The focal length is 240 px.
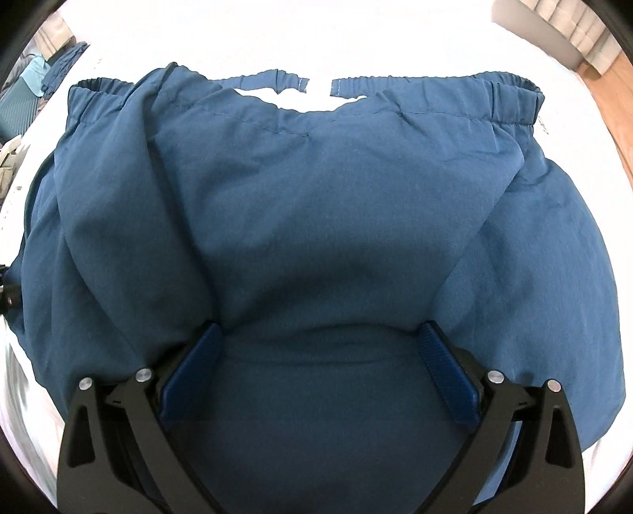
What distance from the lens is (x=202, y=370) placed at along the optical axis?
0.283 feet

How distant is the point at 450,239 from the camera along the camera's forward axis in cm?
10.2

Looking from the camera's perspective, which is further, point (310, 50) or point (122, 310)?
point (310, 50)

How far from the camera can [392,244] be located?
0.331ft

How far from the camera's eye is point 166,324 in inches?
3.44

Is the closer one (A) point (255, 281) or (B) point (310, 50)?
(A) point (255, 281)

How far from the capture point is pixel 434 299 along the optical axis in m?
0.113

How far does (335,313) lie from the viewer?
4.24 inches

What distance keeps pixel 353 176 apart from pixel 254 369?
0.329 ft

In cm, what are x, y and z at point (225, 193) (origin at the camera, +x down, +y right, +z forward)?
(-3.0, -4.4, 10.7)

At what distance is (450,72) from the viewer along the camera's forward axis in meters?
0.179

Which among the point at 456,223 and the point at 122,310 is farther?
the point at 456,223

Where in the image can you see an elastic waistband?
[438,102]

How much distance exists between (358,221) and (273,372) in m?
0.079

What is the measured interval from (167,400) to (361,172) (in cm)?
11.9

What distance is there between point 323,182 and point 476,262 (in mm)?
90

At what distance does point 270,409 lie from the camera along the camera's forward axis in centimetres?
9.2

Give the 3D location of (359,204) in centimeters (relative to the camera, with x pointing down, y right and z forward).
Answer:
(-2.3, 1.7, 10.3)
